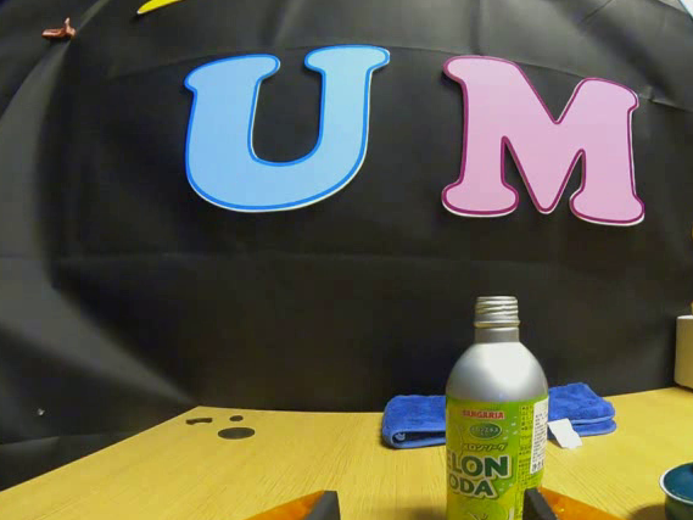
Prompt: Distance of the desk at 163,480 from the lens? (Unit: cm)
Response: 32.1

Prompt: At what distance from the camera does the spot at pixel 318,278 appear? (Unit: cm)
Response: 56.9

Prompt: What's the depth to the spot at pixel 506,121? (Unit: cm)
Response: 54.4

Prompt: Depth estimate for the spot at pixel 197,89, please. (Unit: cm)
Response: 58.3

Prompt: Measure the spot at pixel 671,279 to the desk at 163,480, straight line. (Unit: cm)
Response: 86.3

